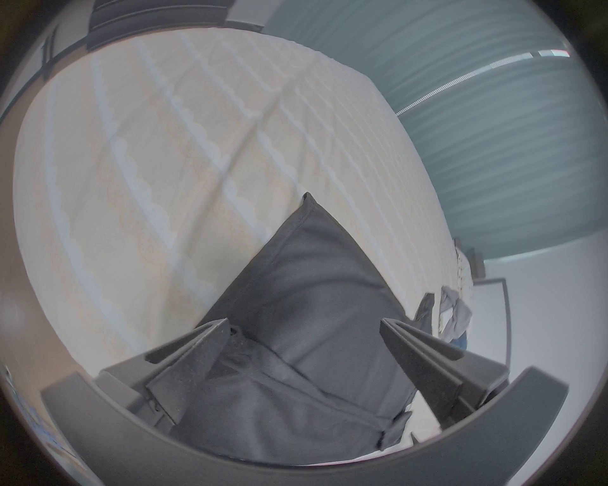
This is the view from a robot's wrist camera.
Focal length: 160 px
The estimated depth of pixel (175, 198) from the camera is 11.6 cm.
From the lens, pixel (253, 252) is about 15.1 cm away.
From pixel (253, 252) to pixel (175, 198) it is 8.4 cm.
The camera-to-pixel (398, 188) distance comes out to 40.9 cm.
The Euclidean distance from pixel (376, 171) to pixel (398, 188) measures 11.8 cm.
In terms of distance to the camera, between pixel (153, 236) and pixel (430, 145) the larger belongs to pixel (430, 145).
